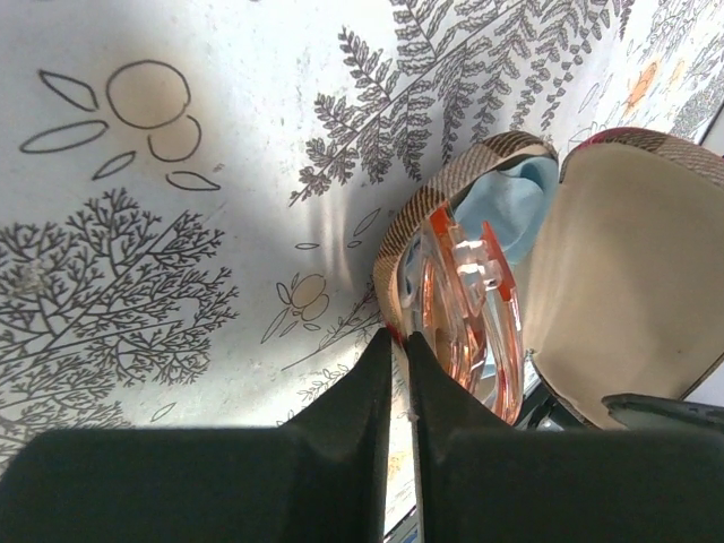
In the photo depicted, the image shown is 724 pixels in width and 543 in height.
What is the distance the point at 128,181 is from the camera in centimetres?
7.5

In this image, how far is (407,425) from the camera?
231 millimetres

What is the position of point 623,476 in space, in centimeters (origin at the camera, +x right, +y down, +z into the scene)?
(1.7, 1.4, 3.0)

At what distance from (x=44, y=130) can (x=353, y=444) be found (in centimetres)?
5.7

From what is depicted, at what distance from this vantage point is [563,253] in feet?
0.543

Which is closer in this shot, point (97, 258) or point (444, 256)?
point (97, 258)

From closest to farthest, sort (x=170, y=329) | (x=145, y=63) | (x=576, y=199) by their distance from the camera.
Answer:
(x=145, y=63), (x=170, y=329), (x=576, y=199)

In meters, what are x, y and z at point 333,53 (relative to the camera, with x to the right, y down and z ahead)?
(-0.005, -0.038, 0.087)

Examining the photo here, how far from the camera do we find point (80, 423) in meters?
0.094

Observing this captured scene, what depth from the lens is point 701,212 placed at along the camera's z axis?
0.118m

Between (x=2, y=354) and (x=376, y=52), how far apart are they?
80mm

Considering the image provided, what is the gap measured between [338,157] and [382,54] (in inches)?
0.86

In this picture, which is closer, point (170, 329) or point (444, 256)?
point (170, 329)

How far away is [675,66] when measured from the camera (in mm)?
222

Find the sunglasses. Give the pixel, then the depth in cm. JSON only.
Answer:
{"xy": [471, 303], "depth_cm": 12.9}

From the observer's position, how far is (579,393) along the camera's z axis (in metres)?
0.195

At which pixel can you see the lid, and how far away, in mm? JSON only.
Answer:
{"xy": [651, 250], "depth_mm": 140}

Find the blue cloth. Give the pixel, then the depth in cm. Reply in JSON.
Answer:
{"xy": [508, 198], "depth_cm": 13.2}

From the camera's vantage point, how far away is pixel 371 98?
9.9 cm

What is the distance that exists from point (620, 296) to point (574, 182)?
0.047 m
